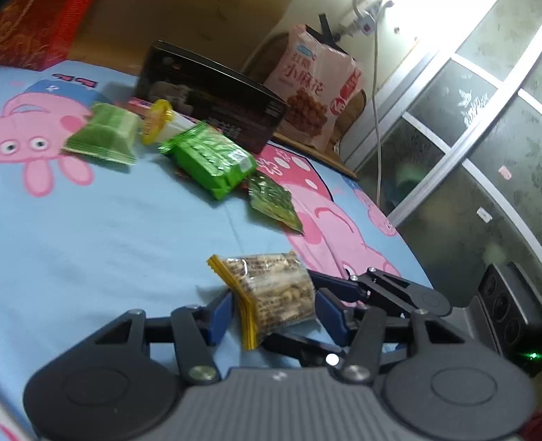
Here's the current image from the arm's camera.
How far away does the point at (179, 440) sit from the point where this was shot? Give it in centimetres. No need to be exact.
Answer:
Roughly 3 cm from the viewpoint.
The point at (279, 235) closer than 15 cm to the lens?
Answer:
no
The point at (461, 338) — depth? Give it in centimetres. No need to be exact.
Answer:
The point at (461, 338) sits about 6 cm away.
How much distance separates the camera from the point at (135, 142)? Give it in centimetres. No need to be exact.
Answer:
The point at (135, 142) sits about 22 cm away.
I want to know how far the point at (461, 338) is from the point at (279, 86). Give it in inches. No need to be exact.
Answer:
~21 in
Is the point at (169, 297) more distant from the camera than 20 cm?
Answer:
no
